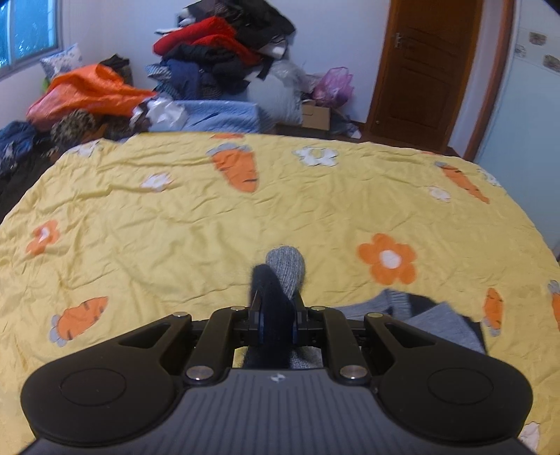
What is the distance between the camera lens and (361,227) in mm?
410

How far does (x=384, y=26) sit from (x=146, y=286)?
2.424 metres

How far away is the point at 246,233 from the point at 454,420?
35.5 centimetres

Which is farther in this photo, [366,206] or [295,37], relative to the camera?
[295,37]

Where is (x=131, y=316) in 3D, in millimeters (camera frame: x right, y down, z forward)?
(-169, 99, 260)

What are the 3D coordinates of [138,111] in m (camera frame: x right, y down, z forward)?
(-0.436, -0.381, 0.679)

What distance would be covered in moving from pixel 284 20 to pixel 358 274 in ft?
6.989

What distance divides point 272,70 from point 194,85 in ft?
1.899

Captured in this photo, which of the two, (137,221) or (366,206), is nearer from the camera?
(137,221)

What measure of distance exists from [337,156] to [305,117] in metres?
1.366

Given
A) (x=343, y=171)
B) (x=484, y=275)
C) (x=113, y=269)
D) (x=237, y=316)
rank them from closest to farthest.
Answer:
(x=237, y=316) < (x=113, y=269) < (x=484, y=275) < (x=343, y=171)

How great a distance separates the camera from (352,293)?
318mm

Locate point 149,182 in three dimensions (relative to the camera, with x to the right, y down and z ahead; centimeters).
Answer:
(-23.8, -9.3, 44.4)

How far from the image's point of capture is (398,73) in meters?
1.763

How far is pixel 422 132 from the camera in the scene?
212.0cm

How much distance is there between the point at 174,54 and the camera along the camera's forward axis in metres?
1.269

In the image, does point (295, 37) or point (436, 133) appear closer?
point (295, 37)

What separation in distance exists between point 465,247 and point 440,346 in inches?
17.44

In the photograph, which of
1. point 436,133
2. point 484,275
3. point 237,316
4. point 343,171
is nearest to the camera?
point 237,316

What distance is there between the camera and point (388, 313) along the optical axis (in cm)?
29.1

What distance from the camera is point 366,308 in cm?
29.6

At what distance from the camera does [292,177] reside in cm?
50.0

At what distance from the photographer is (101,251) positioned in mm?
320
